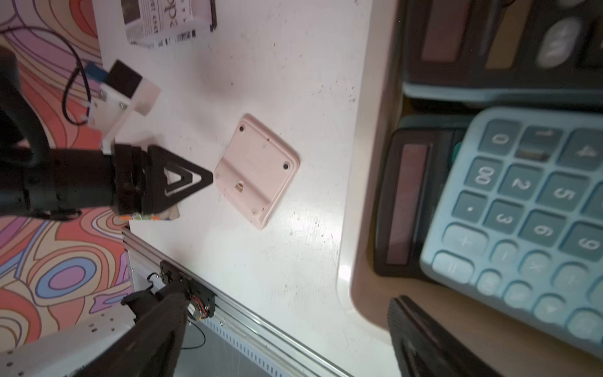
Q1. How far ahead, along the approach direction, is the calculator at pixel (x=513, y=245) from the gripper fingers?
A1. 4.1 centimetres

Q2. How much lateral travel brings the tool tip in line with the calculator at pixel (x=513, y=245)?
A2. 13.7 centimetres to the right

